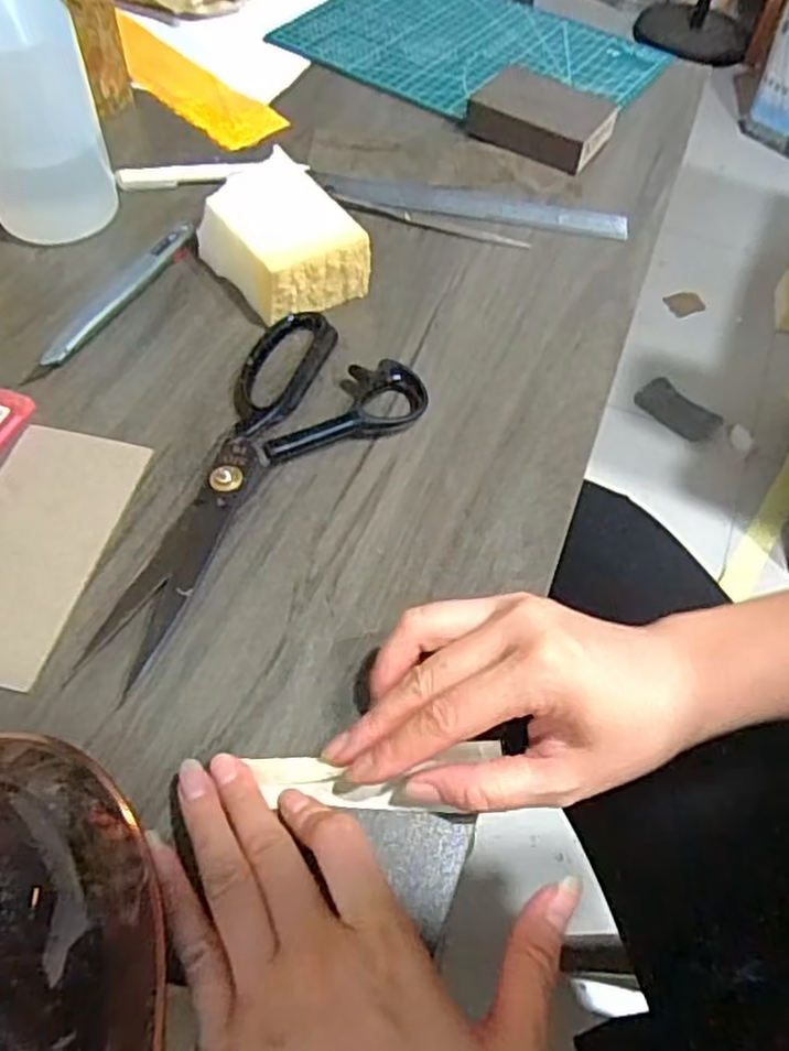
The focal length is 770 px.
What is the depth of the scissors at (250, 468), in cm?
39.7
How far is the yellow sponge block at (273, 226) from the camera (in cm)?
48.4
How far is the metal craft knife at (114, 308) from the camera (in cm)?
46.5
